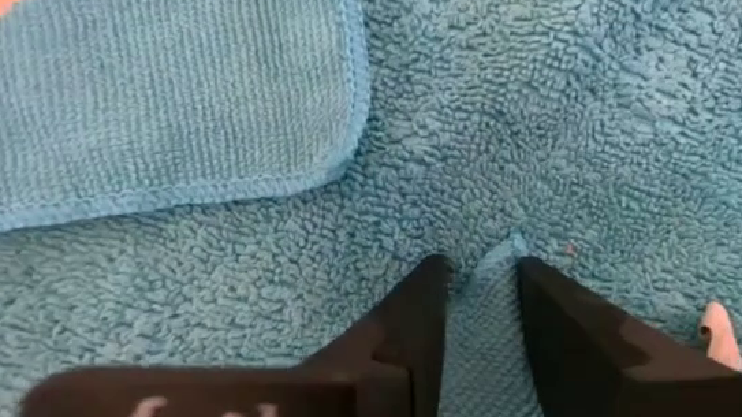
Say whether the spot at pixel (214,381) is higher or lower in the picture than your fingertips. lower
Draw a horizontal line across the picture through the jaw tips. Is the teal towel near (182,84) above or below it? above
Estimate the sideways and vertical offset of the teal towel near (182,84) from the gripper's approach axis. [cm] left: 6.8, up: 4.8
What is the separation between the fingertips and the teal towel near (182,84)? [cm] 8.4
